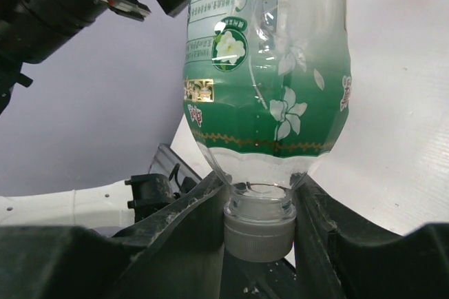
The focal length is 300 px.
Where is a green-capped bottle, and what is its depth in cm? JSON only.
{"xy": [268, 80], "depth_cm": 8.6}
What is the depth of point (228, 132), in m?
0.092
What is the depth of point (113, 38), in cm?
64.5
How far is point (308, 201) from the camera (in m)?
0.104
